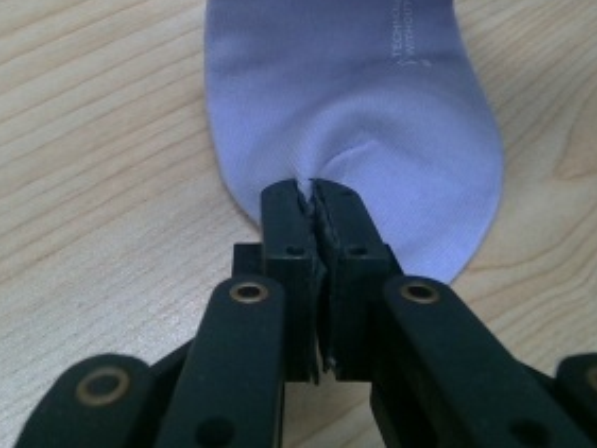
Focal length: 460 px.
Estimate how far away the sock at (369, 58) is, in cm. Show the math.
Real size ~ 8.0 cm
Edge pixels: (208, 3), (485, 99)
Apparent size = sqrt((485 - 208)**2 + (99 - 3)**2) = 293 px
Distance from the camera = focal length * real size / apparent size = 460 * 8.0 / 293 = 12.6 cm
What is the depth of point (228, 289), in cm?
7.1
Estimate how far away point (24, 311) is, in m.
0.11
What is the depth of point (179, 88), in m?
0.14
